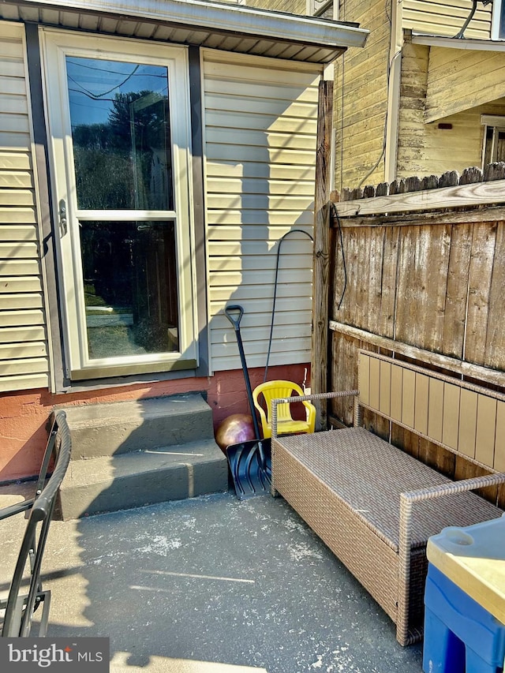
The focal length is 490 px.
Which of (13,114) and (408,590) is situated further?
(13,114)

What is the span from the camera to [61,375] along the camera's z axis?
3277mm

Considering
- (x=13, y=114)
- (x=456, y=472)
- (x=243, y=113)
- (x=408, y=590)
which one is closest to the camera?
(x=408, y=590)

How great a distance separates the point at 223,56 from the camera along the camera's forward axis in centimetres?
333

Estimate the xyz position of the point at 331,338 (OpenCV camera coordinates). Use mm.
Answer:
(589, 18, 3660)

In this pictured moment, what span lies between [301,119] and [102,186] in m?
1.57

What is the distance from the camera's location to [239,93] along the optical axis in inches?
136

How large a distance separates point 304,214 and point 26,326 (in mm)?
2167

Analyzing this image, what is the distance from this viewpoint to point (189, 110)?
3299mm

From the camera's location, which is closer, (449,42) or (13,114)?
(13,114)

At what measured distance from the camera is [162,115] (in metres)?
3.25

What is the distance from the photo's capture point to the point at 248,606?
85.0 inches

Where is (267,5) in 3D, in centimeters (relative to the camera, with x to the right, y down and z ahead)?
(25, -561, 826)

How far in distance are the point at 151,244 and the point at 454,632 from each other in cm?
275

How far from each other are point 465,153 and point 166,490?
5119mm

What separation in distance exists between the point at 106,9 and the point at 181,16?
0.41m

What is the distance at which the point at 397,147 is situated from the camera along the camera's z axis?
545 centimetres

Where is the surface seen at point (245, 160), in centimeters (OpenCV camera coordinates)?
(-5, -128, 355)

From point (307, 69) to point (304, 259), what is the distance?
4.53 ft

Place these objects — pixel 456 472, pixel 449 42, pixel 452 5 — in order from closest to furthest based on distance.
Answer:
pixel 456 472 < pixel 449 42 < pixel 452 5

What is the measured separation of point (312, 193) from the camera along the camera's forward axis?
3.80 m

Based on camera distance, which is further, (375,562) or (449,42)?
(449,42)

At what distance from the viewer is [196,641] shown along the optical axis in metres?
1.96
